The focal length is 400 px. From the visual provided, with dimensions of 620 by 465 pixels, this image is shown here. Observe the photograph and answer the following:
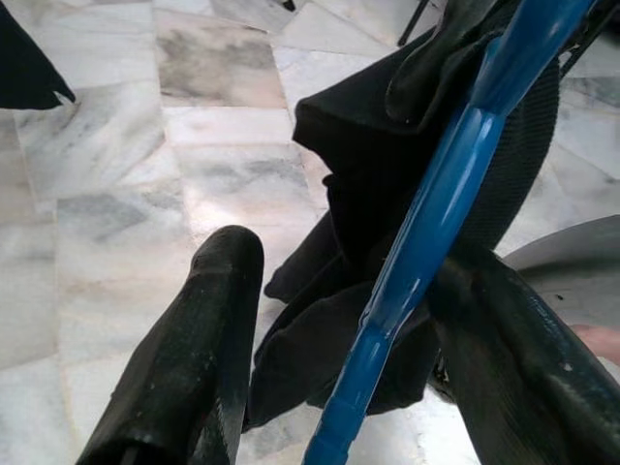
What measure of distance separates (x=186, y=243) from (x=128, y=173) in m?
0.229

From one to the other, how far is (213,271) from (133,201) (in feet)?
2.917

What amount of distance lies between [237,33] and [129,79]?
0.331 meters

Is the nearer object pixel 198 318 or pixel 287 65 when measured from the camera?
pixel 198 318

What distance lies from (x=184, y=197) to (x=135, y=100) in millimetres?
318

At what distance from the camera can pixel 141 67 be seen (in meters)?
1.035

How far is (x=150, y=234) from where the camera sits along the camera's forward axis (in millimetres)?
844

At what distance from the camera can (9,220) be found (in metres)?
0.834

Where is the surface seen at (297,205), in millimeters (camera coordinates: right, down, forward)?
(-34, -62, 905)

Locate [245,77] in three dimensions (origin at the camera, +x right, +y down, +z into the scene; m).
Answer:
(-0.180, -0.414, 1.050)

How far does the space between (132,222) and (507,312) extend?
89.5 centimetres

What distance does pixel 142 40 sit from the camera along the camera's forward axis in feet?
3.531

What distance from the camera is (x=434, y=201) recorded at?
0.082 metres

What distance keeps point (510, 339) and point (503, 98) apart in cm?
4.4

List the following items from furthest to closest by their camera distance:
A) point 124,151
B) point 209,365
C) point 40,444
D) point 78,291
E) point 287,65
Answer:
1. point 287,65
2. point 124,151
3. point 78,291
4. point 40,444
5. point 209,365

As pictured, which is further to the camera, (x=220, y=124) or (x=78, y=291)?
(x=220, y=124)

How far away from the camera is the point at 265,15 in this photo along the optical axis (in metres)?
1.158

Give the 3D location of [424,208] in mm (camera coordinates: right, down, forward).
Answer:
(24, -5, 84)

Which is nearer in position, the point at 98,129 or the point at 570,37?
the point at 570,37

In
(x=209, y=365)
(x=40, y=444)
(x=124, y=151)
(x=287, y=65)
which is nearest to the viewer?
(x=209, y=365)

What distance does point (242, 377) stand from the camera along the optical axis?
72mm

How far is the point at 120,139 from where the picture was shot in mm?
940

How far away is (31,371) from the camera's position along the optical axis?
0.712 metres
